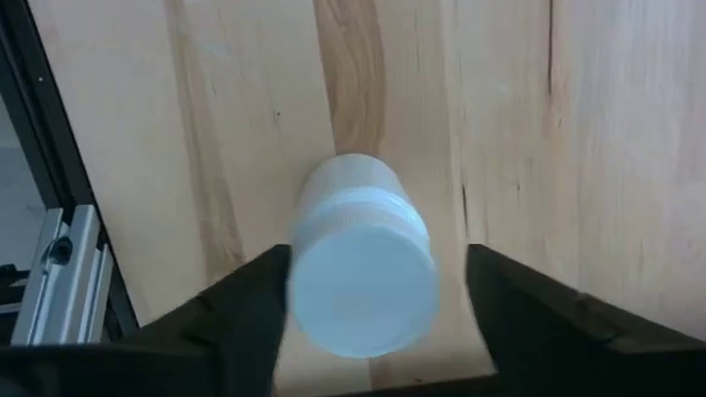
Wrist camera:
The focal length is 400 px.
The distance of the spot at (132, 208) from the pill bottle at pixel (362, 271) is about eleven centimetres.
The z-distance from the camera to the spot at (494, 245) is sixteen centimetres.
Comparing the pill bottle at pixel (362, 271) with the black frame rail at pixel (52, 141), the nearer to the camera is the pill bottle.
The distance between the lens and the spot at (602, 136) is fifteen centimetres.
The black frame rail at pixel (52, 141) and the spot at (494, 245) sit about eighteen centimetres from each other.
